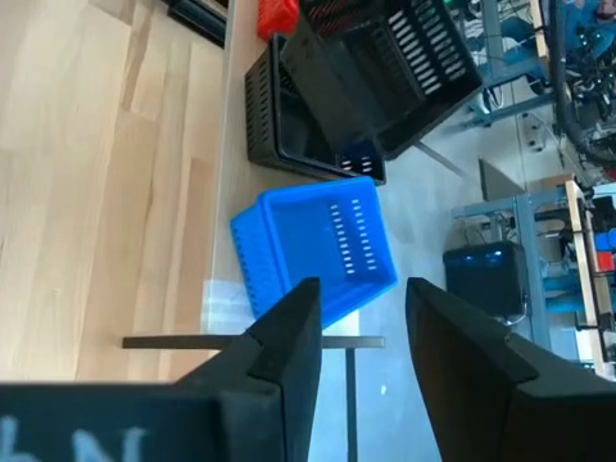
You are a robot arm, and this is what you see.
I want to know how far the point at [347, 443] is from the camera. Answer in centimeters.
Around 186.8 centimeters.

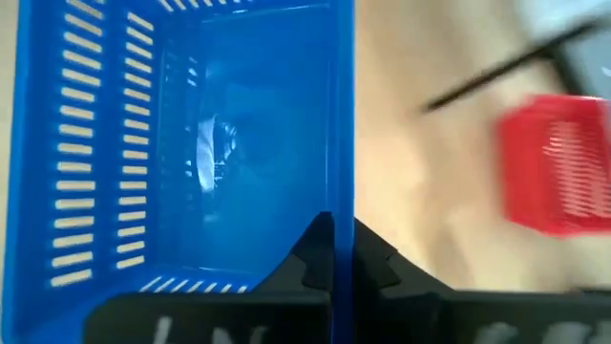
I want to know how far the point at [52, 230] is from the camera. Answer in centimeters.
Around 12.4 centimeters.

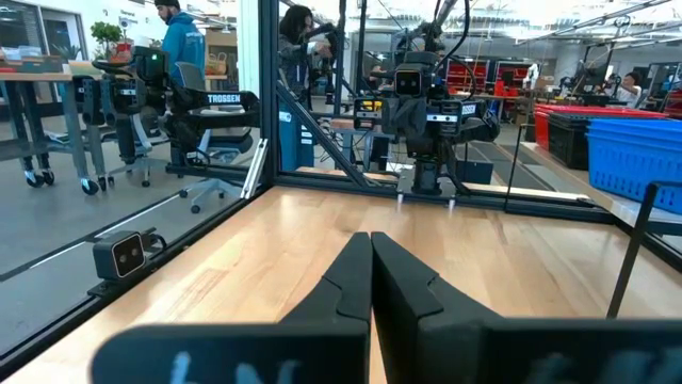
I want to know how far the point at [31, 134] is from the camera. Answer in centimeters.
Around 293.0 centimeters.

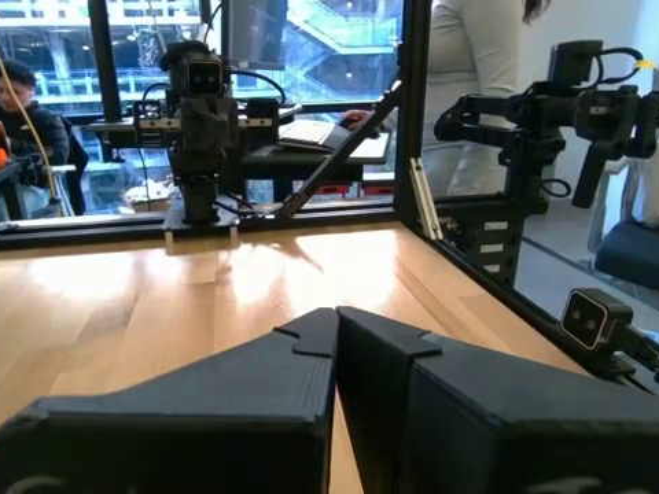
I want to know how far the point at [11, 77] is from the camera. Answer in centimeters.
Around 212.3 centimeters.

